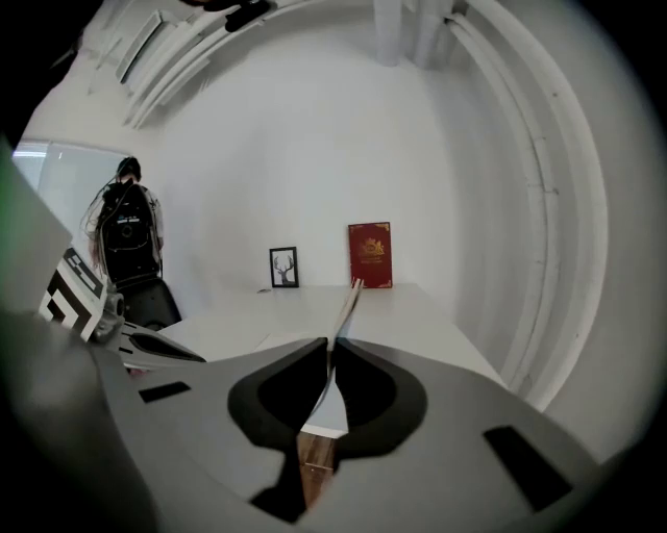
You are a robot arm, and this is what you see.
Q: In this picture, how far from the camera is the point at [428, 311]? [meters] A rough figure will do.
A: ~0.38 m
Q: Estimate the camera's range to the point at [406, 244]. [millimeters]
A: ~633 mm
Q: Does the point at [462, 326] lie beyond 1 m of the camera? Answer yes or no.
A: No
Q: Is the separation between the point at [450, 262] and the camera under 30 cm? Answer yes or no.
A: No
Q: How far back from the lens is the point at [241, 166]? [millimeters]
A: ~767 mm
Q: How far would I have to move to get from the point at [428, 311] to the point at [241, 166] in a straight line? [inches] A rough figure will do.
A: ~45 in
